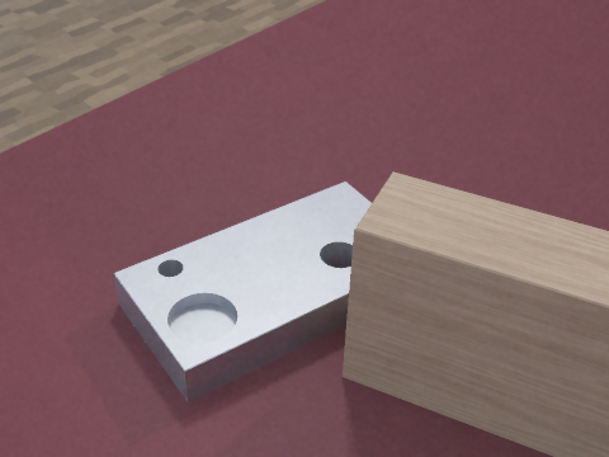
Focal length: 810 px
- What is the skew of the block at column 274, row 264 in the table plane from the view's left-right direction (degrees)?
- 34 degrees
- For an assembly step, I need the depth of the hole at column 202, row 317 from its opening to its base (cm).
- 0.8cm
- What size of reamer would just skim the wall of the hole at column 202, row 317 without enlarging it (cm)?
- 3.8cm
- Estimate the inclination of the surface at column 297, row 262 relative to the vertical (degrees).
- 90 degrees
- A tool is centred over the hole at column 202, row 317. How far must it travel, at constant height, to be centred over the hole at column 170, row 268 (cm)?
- 4.5cm
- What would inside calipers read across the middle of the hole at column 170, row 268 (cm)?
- 1.5cm
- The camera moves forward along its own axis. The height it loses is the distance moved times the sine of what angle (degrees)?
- 39 degrees
